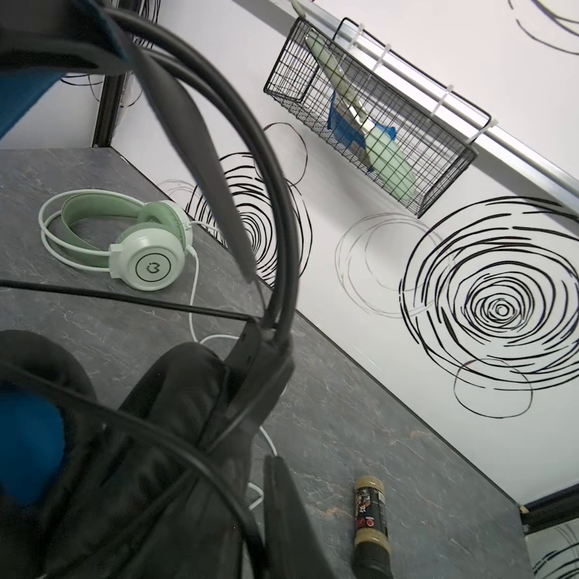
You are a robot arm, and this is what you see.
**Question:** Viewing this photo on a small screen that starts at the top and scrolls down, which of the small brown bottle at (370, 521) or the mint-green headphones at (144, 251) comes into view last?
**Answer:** the small brown bottle

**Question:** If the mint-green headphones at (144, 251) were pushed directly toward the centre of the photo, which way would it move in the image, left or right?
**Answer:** right

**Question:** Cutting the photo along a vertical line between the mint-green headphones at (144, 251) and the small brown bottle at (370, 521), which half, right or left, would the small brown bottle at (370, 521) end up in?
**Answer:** right

